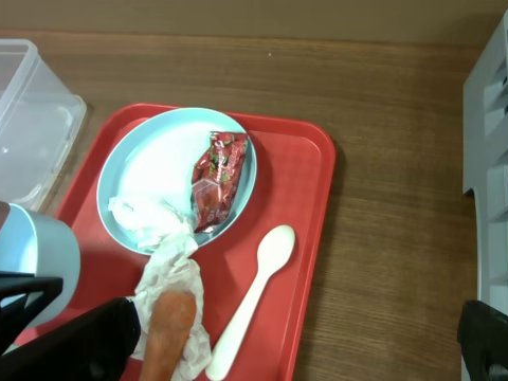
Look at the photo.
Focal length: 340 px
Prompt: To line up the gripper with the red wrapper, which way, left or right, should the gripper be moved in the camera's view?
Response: left

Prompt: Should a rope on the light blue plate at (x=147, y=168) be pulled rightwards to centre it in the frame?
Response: yes

